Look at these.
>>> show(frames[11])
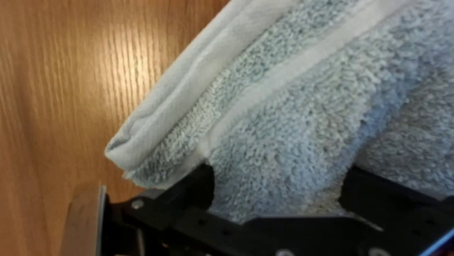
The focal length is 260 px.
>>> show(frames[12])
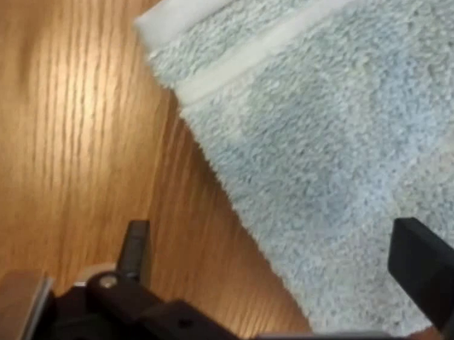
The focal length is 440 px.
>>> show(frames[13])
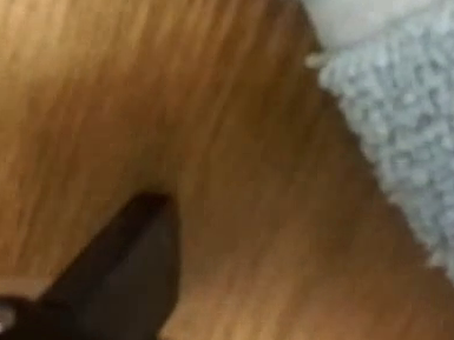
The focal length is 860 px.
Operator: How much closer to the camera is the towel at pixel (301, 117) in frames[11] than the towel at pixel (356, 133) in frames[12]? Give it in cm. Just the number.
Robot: 7.1
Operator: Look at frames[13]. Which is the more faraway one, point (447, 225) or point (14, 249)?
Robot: point (14, 249)
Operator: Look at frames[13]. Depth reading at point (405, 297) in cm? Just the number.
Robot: 15.6
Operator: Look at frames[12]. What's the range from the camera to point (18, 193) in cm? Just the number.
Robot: 21.1
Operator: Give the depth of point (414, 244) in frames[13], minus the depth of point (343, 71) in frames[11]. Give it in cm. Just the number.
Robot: 4.1
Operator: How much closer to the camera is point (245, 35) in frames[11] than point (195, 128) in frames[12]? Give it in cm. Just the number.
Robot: 7.5
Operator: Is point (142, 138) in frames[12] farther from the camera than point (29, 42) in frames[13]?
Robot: Yes.
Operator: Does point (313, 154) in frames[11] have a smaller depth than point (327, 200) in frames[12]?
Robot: Yes.
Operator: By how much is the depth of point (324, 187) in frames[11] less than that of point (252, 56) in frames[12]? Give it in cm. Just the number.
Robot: 5.7
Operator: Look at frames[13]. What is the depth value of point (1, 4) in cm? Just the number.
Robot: 14.1
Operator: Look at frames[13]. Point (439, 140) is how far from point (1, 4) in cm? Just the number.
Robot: 7.4
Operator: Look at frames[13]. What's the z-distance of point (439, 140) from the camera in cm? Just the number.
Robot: 13.2
